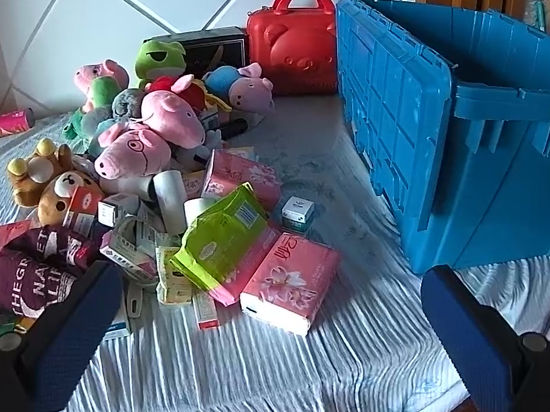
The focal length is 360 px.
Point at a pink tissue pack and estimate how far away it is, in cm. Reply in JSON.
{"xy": [286, 290], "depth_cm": 39.6}
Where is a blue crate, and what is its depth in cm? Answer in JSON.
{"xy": [491, 134], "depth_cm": 29.7}
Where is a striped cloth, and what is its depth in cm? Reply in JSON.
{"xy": [172, 409], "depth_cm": 31.2}
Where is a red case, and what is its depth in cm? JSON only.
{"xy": [292, 45], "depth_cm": 87.8}
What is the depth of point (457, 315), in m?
0.08
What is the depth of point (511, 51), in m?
0.63
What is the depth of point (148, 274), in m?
0.44
